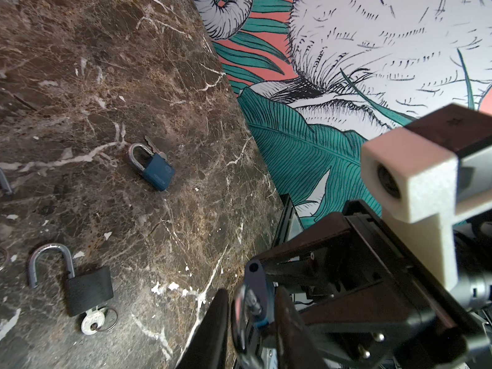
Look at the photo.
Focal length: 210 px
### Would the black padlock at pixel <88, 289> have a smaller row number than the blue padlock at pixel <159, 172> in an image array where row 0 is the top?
no

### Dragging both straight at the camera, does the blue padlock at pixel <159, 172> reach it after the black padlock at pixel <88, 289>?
yes

